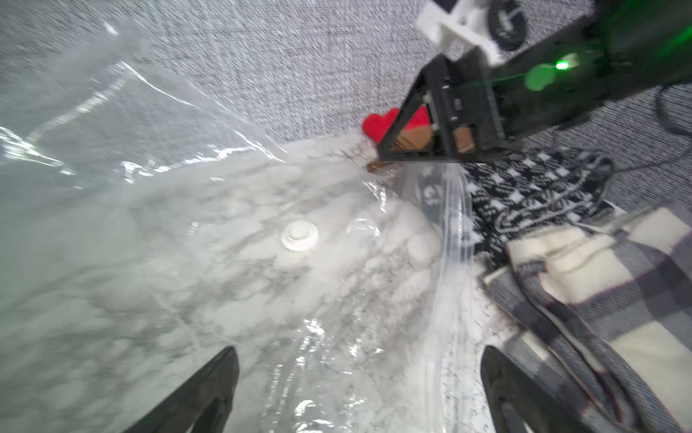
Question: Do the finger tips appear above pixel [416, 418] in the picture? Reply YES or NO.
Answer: YES

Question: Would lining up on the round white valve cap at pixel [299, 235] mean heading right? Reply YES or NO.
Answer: NO

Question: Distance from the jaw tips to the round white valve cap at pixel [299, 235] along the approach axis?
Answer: 244 millimetres

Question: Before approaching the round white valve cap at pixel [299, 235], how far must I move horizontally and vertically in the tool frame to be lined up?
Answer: left by 78 millimetres, down by 91 millimetres

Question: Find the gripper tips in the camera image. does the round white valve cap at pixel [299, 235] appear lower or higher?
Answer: higher

